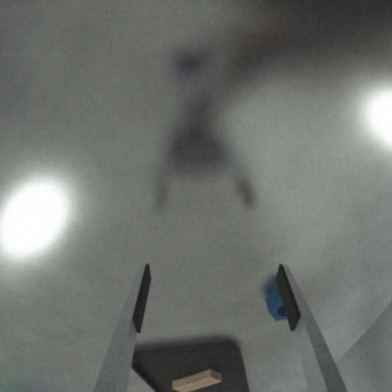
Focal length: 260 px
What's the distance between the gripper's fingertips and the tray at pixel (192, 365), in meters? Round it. 0.22
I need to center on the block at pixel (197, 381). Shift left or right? left
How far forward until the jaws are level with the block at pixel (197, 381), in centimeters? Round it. 3
